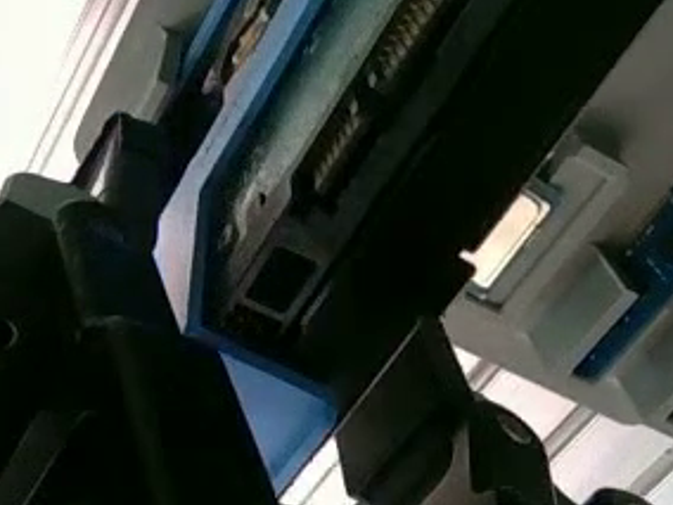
| the disk at x=389, y=10 z distance from camera | 10.3 cm |
| sensor-to-surface at x=22, y=328 distance | 10.1 cm |
| distance from the disk at x=389, y=10 to the surface at x=22, y=328 | 5.3 cm |
